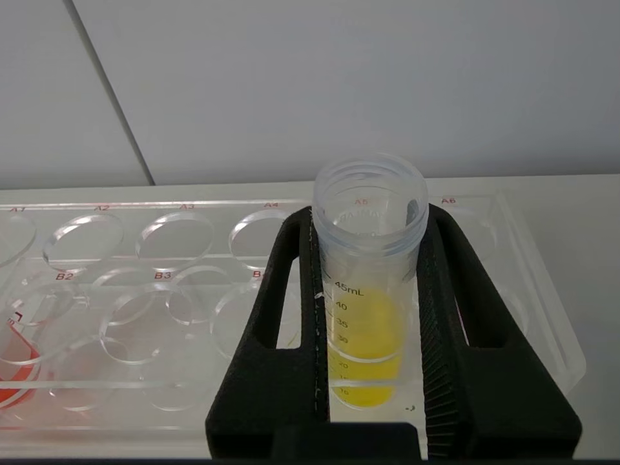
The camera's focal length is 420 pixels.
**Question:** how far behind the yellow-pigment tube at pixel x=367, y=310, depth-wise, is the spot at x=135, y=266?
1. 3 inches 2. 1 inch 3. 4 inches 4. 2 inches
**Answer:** 3

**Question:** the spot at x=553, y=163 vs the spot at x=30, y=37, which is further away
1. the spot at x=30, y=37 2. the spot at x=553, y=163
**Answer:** 2

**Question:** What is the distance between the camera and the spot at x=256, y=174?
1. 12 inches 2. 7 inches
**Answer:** 1

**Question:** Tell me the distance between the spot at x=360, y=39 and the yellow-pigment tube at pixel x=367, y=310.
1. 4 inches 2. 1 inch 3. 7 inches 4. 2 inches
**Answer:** 3

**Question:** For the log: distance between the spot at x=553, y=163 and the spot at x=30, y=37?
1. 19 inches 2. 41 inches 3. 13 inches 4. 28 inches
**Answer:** 3

